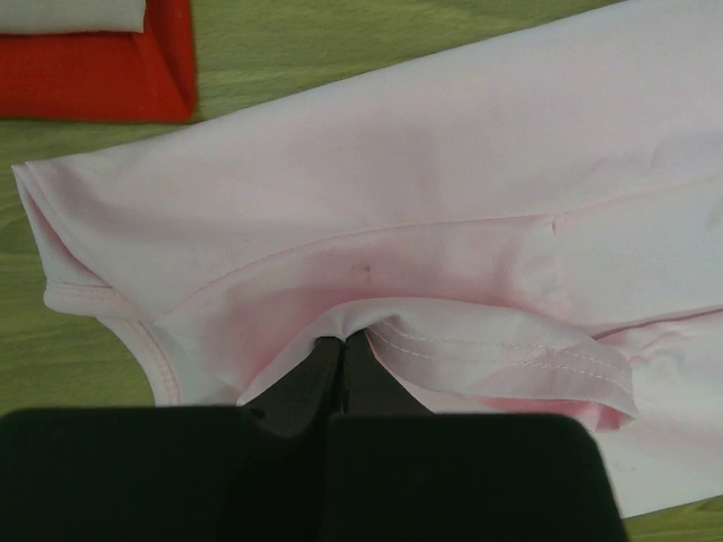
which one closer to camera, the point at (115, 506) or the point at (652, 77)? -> the point at (115, 506)
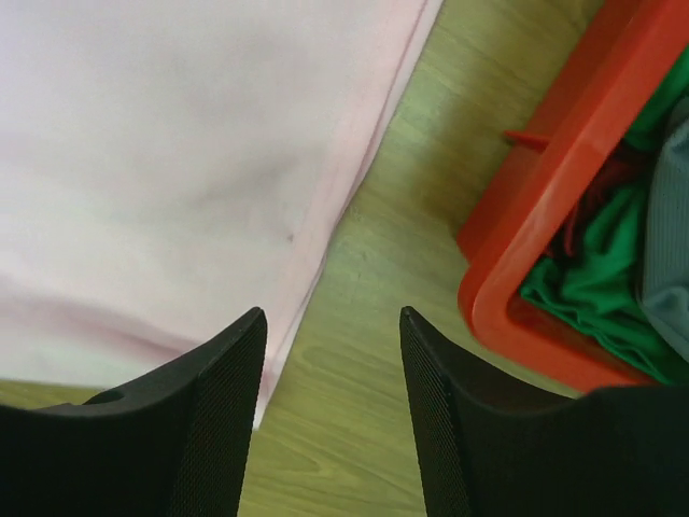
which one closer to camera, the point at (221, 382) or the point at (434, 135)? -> the point at (221, 382)
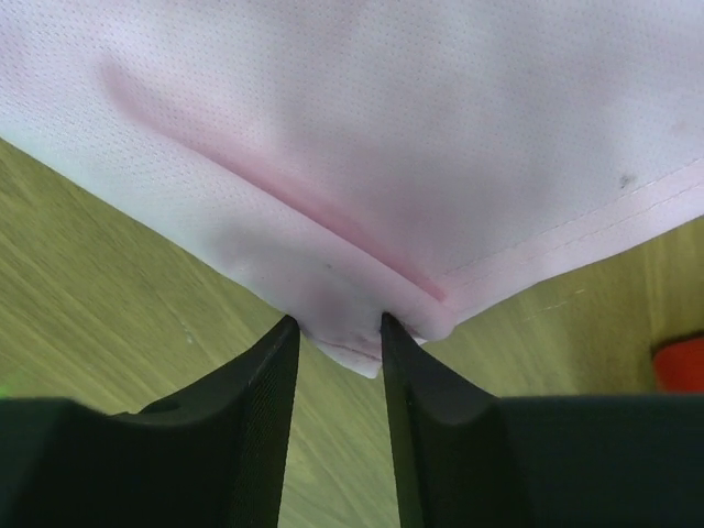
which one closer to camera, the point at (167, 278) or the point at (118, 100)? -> the point at (118, 100)
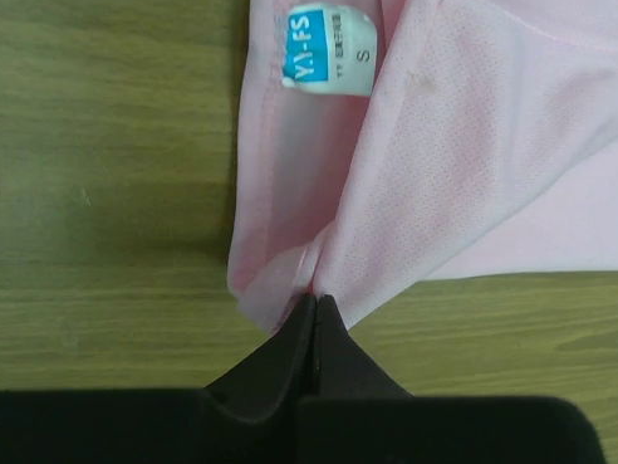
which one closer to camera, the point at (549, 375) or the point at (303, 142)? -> the point at (303, 142)
